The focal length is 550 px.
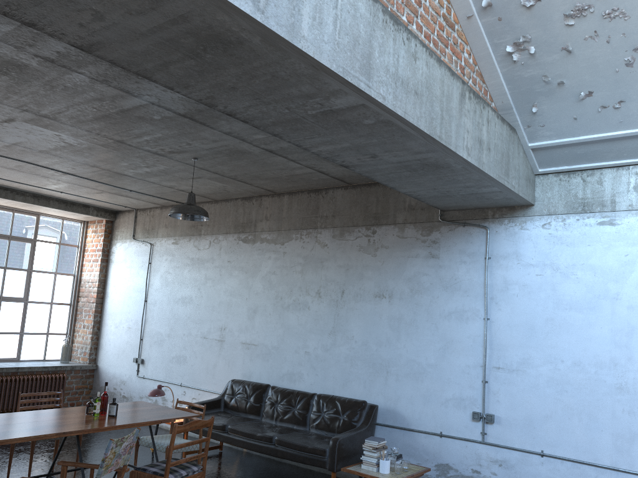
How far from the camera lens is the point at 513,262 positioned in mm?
6209

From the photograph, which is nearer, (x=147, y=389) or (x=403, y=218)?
(x=403, y=218)

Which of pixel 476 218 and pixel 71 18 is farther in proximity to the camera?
pixel 476 218

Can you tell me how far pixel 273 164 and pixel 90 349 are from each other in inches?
247

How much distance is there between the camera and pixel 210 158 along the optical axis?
22.5 feet

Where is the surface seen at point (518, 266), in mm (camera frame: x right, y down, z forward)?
(2228, 302, 6165)

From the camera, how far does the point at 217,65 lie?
3.19 meters

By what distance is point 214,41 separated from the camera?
2.90 m

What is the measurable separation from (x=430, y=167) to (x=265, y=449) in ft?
13.1

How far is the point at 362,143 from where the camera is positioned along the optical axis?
4.41m

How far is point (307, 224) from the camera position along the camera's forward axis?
812 centimetres

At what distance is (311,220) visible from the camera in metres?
8.09

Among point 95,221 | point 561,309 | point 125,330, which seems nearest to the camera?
point 561,309

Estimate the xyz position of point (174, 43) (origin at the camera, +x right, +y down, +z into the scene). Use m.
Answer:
(-0.77, -1.05, 2.95)

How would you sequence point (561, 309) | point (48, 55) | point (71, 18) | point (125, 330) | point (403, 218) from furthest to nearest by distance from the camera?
point (125, 330) > point (403, 218) > point (561, 309) > point (48, 55) > point (71, 18)

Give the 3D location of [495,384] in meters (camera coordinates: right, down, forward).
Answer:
(1.95, 1.61, 6.13)

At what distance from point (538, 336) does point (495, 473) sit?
1564 millimetres

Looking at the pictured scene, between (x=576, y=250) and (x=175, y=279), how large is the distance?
660cm

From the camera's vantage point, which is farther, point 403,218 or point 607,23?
point 403,218

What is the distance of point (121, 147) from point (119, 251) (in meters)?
4.76

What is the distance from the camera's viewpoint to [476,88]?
5172mm

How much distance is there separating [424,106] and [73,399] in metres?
9.33

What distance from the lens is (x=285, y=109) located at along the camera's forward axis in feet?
12.5
